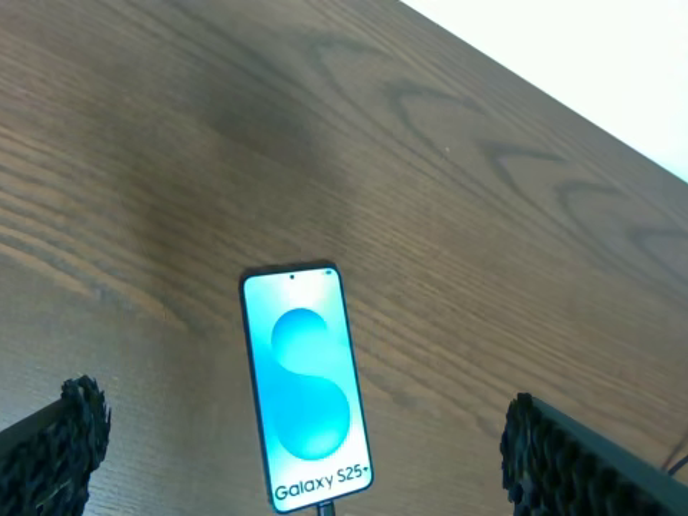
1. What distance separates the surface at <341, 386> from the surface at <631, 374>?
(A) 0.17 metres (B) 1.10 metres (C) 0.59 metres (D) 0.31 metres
(D) 0.31 metres
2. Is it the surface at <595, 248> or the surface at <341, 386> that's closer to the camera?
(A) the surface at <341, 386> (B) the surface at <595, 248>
(A) the surface at <341, 386>
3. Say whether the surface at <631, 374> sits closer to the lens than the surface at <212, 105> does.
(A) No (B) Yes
(A) No
